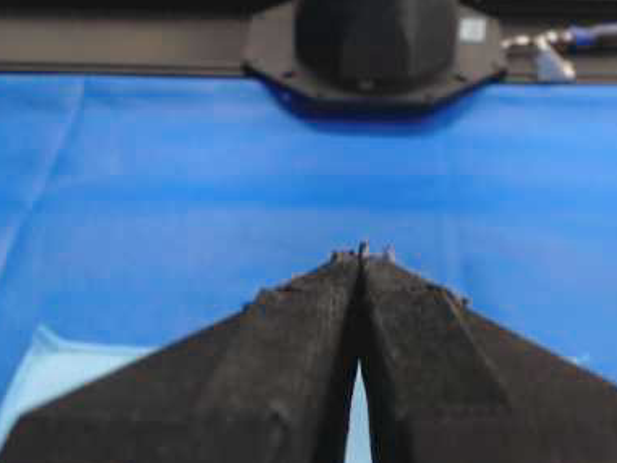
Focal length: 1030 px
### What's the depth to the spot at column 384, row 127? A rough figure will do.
Roughly 30 in from the viewpoint.

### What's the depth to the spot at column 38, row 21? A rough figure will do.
Roughly 35 in from the viewpoint.

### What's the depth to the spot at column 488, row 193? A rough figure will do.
Roughly 27 in from the viewpoint.

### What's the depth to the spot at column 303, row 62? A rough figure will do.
Roughly 31 in from the viewpoint.

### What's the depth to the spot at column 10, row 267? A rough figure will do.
Roughly 24 in from the viewpoint.

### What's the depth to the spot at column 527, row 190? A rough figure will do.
Roughly 27 in from the viewpoint.

